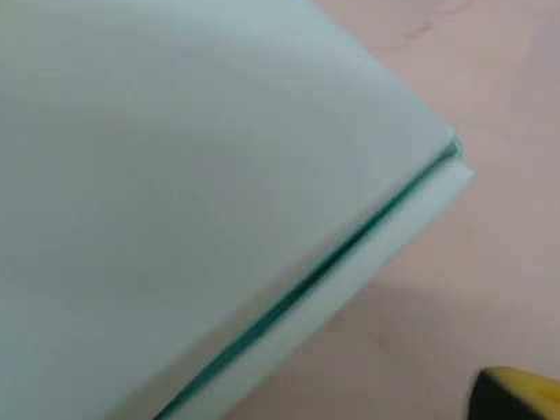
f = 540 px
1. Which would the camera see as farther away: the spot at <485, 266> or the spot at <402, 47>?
spot at <402, 47>
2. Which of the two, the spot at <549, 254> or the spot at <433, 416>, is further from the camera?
spot at <549, 254>
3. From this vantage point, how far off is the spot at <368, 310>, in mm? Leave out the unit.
161
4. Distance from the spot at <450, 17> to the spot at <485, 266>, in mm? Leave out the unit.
124
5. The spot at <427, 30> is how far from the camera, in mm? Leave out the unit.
235
